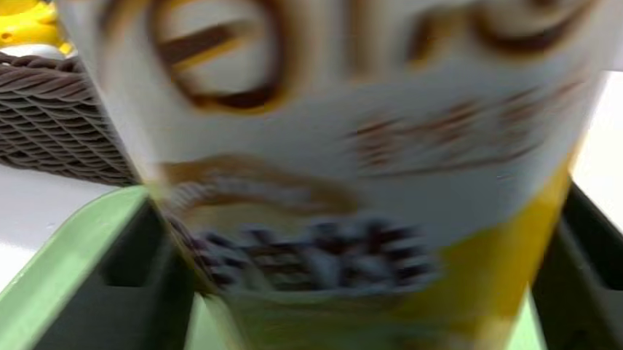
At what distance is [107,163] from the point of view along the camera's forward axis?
0.771ft

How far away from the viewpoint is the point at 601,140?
0.246 meters

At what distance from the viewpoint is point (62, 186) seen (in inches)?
10.59

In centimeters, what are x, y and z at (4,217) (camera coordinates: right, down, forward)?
(-16.6, 2.3, 25.5)

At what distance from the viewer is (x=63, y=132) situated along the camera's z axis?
0.692 feet

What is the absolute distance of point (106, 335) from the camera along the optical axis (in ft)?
0.226

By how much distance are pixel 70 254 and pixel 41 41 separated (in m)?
0.152

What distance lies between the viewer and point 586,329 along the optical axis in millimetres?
74

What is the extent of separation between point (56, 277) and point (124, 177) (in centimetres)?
5.8

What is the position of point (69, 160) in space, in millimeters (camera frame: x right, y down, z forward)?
(-129, -8, 252)

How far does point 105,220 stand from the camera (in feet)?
0.769

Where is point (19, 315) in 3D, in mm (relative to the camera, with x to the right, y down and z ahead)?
(-127, 61, 206)

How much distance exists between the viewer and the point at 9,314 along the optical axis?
0.674 feet

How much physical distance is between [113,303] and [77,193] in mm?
213

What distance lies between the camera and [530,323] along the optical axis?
0.177m

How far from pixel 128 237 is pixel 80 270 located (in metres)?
0.155
